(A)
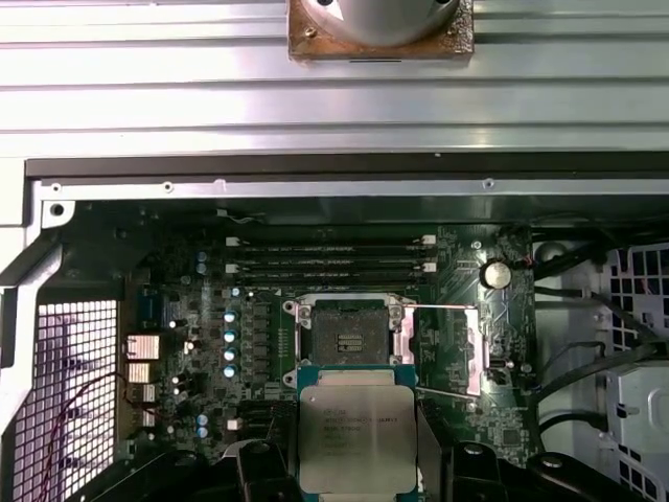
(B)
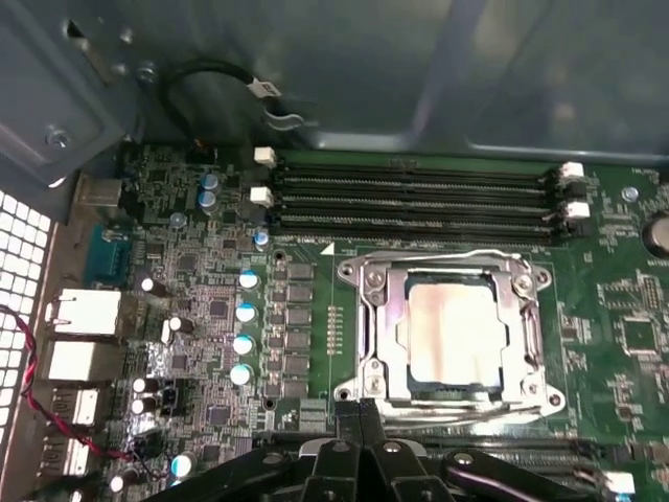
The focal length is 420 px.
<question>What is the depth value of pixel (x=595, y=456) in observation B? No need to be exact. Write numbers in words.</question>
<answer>seventeen centimetres</answer>
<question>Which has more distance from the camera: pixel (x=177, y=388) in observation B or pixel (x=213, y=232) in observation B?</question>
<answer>pixel (x=213, y=232) in observation B</answer>
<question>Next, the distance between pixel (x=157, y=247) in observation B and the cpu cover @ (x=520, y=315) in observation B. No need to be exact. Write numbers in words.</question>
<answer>seventeen centimetres</answer>
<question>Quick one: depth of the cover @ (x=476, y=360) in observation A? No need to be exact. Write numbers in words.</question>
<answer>thirty-two centimetres</answer>
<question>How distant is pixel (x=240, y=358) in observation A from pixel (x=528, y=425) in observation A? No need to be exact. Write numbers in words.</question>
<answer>twenty-three centimetres</answer>
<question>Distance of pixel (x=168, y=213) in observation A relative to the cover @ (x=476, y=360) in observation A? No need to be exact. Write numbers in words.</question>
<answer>twenty-five centimetres</answer>
